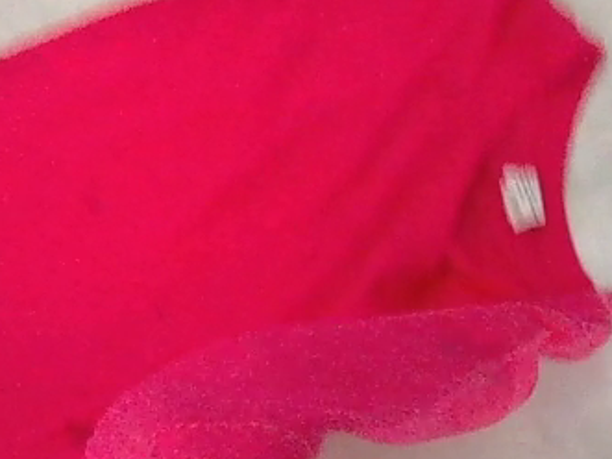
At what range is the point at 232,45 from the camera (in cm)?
48.4

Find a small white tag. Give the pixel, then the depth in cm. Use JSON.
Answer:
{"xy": [524, 197], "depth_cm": 39.5}

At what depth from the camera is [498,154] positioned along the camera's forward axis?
0.40 metres

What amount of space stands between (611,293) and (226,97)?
0.25 meters

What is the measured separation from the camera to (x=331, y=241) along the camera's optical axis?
42.3 cm

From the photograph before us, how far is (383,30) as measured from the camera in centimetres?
44.8

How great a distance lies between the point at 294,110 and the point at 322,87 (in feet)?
0.07

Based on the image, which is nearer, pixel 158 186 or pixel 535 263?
pixel 535 263

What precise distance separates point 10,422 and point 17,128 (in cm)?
21.7

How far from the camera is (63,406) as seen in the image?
44.9cm

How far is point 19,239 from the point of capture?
1.667ft

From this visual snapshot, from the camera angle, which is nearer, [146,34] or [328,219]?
[328,219]

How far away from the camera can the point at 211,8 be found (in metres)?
0.50

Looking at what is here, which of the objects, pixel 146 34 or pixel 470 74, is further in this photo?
pixel 146 34

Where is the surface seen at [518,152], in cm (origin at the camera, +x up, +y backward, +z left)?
(4.1, -40.2, -11.2)

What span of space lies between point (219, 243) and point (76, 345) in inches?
4.74

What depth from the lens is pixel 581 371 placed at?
0.36 metres

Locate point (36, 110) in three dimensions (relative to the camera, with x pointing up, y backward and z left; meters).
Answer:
(0.089, -0.527, 0.202)
